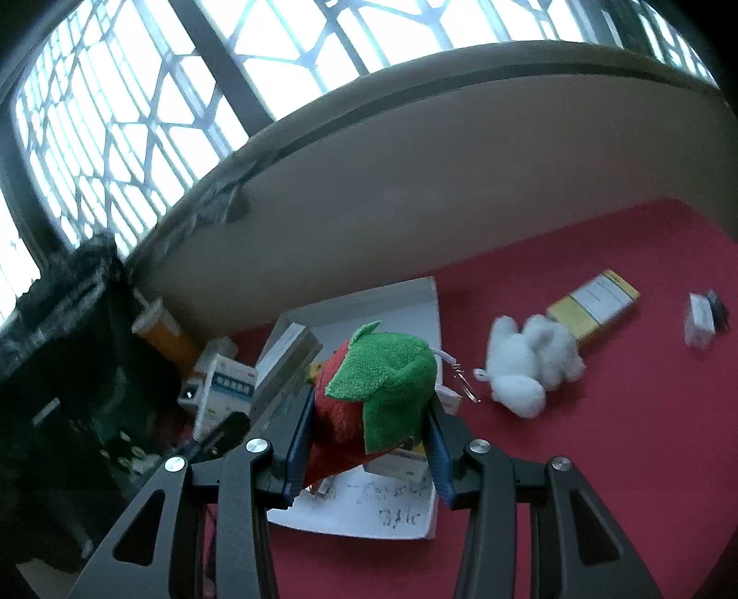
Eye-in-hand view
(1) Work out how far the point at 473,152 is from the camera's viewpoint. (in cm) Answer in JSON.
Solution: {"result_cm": 31.8}
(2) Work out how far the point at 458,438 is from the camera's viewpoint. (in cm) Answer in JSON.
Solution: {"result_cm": 8.4}
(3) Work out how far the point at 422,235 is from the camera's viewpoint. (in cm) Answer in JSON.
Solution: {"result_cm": 40.6}
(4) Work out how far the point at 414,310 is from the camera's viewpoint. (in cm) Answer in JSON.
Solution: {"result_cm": 39.0}
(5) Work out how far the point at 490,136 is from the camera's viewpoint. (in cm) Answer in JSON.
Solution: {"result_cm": 29.9}
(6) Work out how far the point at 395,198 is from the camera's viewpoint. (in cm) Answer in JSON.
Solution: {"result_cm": 37.2}
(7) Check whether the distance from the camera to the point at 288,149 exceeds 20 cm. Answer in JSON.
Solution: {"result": true}
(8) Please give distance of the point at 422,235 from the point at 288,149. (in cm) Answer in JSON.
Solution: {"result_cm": 24.0}
